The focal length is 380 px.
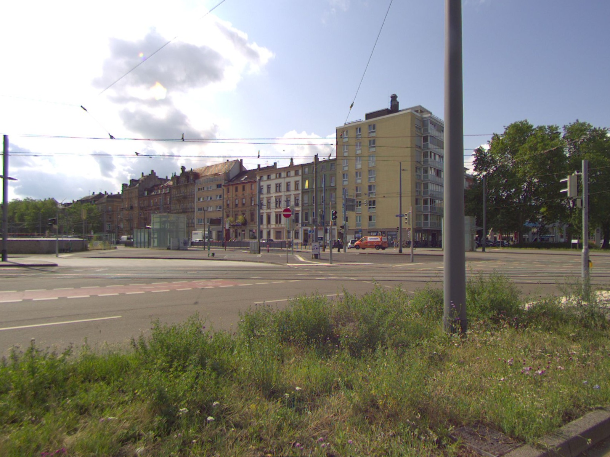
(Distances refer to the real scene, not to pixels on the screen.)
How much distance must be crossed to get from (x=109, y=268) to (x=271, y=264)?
778 cm

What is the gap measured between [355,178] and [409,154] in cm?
1124

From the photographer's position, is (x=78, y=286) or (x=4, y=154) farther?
(x=4, y=154)

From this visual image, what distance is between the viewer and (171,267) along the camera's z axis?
17.9 meters

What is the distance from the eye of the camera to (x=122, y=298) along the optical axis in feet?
29.3

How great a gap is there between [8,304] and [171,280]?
17.3 feet

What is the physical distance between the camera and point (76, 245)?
39248mm

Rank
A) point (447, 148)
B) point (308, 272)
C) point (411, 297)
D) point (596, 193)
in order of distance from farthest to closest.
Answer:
point (596, 193)
point (308, 272)
point (411, 297)
point (447, 148)

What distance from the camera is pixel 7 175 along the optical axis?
21.6 meters

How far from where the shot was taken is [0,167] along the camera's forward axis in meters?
21.2

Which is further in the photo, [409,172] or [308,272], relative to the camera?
[409,172]

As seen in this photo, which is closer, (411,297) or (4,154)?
(411,297)

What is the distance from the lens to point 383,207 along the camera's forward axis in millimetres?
68037

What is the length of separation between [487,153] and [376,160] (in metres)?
19.0

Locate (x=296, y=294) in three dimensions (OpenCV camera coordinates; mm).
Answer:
(-238, 1700, 10047)

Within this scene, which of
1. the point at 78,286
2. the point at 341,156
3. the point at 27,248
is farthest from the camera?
the point at 341,156

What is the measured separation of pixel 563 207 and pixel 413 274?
221 feet

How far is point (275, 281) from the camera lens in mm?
12576

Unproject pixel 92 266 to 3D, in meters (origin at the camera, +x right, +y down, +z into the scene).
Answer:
(-10.34, 1.79, 17.79)

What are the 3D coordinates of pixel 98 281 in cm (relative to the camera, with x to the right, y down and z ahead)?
(-679, 168, 1202)

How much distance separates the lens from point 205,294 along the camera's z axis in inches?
379

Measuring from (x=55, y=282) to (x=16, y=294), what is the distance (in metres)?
2.85

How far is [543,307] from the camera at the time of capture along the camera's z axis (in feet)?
20.2
